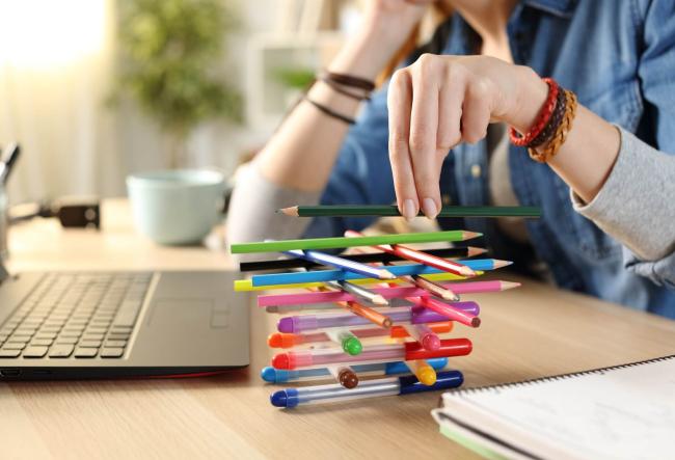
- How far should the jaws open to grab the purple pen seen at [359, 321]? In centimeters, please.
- Roughly 1.2 centimeters
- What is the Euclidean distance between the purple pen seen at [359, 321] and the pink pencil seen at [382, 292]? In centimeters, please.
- Roughly 2.9 centimeters
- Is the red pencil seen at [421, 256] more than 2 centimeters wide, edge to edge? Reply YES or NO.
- NO
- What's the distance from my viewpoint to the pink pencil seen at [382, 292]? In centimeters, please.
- Roughly 71.7 centimeters
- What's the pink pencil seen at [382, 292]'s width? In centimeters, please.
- Roughly 0.6 centimeters
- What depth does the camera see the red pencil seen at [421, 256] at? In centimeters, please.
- Roughly 73.3 centimeters
